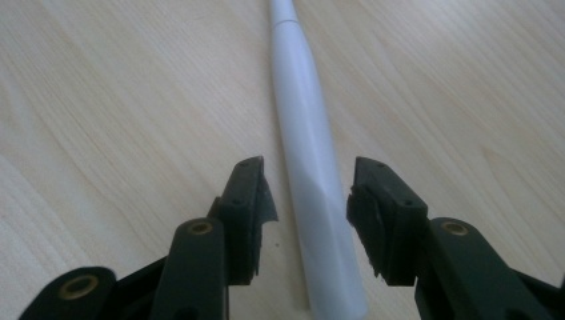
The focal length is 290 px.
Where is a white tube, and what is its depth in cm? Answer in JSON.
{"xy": [336, 294], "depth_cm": 13.5}
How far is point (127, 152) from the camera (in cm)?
14.9
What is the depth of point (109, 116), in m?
0.15
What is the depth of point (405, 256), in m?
0.07
